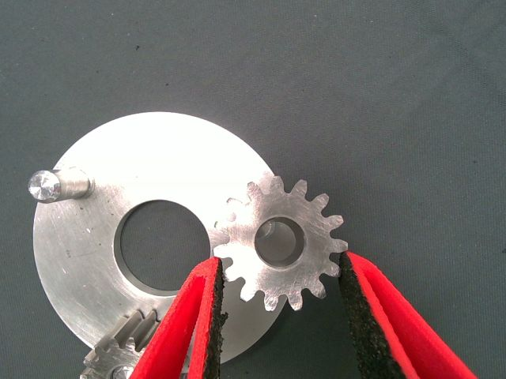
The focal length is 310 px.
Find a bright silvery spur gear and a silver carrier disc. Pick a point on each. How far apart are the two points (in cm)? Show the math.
Bright silvery spur gear: pixel (281, 272), depth ≈ 9.1 cm
Silver carrier disc: pixel (141, 158), depth ≈ 15.0 cm
Offset in the image plane ≈ 7.6 cm
Depth offset = 15.0 − 9.1 = 5.9 cm
Distance = √(offset in the image plane² + depth offset²) = √(7.6² + 5.9²) = 9.6 cm
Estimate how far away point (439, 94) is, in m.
0.149
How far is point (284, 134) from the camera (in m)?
0.153
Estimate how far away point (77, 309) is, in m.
0.158
